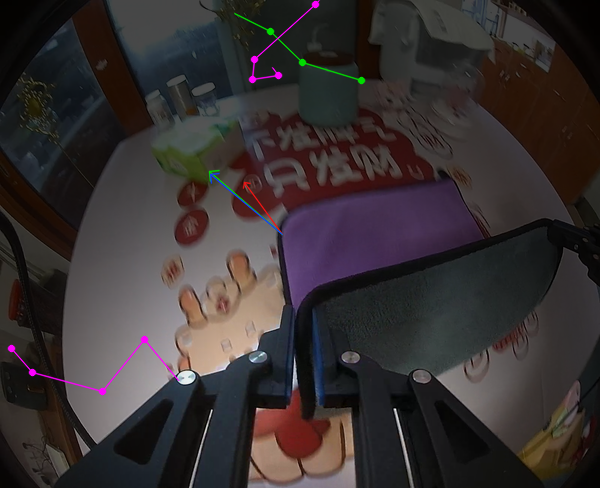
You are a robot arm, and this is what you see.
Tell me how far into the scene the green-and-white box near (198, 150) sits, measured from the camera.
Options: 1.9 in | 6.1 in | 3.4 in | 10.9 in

10.9 in

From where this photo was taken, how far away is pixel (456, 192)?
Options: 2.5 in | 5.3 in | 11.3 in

11.3 in

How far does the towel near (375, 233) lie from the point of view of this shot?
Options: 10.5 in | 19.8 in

10.5 in

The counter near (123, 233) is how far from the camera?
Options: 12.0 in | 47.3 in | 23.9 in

12.0 in

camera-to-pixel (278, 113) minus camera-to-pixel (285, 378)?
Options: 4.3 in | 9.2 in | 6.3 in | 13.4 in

13.4 in

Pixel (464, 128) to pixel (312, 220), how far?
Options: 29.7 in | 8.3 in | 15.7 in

15.7 in

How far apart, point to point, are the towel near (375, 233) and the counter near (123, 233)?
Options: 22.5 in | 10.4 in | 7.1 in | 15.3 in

15.3 in

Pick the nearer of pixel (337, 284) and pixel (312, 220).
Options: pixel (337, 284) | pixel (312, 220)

pixel (337, 284)

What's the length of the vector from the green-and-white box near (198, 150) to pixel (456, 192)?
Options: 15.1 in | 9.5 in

15.1 in

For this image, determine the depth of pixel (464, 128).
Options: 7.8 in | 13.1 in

13.1 in

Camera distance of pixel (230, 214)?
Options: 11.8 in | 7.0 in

11.8 in

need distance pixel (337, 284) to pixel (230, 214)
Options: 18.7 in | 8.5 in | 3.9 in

8.5 in

